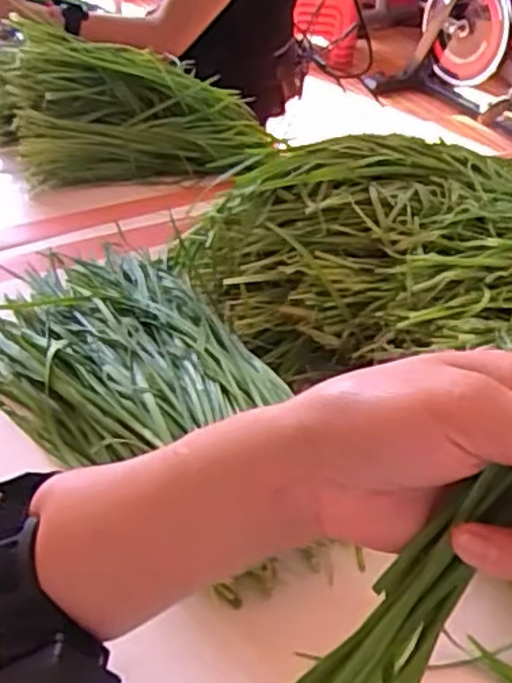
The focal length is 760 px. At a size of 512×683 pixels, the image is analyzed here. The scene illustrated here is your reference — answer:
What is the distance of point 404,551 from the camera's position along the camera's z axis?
26.4cm

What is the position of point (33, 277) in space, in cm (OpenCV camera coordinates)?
(-18.6, -5.3, 62.7)

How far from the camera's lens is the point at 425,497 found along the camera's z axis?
0.259m

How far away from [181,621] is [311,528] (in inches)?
6.99

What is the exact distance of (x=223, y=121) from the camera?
0.833 metres

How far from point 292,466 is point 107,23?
2.862 ft

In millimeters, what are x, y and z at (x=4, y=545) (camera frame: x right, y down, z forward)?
(-105, 85, 321)

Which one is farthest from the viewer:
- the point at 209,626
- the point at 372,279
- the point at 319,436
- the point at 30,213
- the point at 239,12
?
the point at 239,12

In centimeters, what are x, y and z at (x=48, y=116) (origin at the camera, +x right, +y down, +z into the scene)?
(-21.1, -22.9, 75.3)

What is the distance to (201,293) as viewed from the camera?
583 mm

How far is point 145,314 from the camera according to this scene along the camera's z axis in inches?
21.62

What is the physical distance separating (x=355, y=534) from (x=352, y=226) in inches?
13.28

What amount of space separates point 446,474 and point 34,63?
2.228ft

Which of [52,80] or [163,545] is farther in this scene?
[52,80]

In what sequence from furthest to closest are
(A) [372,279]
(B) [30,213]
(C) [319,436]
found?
(B) [30,213]
(A) [372,279]
(C) [319,436]

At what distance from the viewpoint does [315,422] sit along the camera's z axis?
0.254 m

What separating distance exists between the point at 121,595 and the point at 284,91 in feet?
3.643

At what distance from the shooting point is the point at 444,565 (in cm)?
25.7

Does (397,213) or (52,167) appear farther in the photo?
(52,167)

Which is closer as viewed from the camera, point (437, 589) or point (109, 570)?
point (437, 589)

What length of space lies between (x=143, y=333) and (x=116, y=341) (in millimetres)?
20

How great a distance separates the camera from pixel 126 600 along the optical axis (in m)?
0.314

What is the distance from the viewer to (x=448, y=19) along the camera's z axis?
2.615 m
